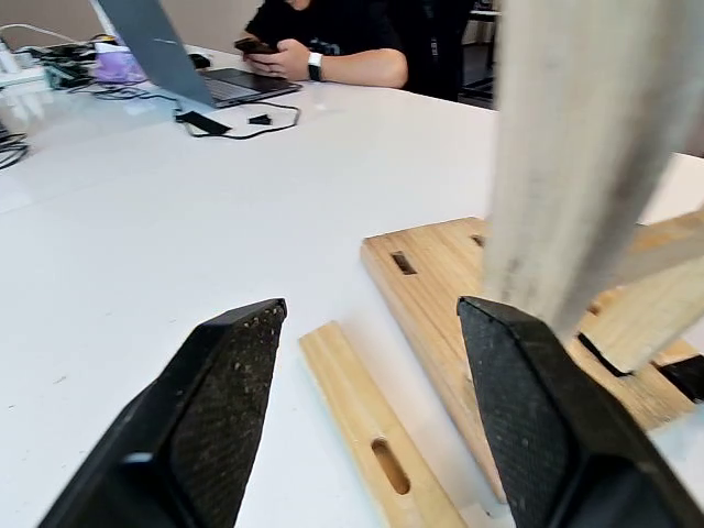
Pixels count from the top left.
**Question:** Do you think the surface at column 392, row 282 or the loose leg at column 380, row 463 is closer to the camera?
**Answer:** the loose leg at column 380, row 463

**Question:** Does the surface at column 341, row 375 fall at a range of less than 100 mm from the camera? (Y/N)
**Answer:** N

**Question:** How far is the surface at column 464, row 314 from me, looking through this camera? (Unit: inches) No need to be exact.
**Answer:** 4 in

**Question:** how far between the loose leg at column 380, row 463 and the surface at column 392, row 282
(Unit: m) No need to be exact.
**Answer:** 0.14 m

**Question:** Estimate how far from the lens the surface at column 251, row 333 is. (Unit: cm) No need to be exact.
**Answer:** 8 cm

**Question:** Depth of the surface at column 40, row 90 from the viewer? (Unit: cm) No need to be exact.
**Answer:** 86 cm

